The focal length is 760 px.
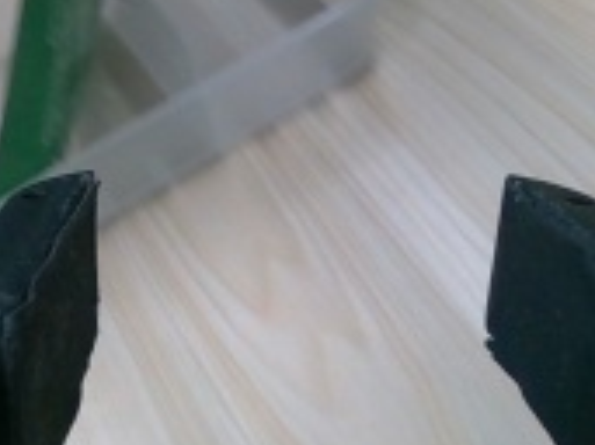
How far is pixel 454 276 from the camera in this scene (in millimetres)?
268

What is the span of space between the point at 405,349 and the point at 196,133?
0.108 m

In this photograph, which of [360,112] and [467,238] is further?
[360,112]

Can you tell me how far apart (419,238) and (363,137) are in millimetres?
50

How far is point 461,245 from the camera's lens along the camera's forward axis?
0.898 feet

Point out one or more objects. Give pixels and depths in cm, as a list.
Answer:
- tub (151, 36): 35.0 cm

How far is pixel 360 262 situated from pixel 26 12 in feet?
0.474

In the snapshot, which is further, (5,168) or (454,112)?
(454,112)

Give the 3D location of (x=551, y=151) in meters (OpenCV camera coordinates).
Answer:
(0.093, -0.027, 0.288)

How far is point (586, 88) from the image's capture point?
29.9 cm

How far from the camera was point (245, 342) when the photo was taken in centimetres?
26.8

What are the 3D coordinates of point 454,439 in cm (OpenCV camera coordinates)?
(4.7, 6.6, 24.1)

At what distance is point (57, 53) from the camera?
0.211 meters

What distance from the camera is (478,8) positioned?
0.329 metres

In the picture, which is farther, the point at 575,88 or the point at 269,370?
the point at 575,88

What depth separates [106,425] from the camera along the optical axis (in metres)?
0.260

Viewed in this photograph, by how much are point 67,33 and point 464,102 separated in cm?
16.1

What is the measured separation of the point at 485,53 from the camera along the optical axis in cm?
31.6
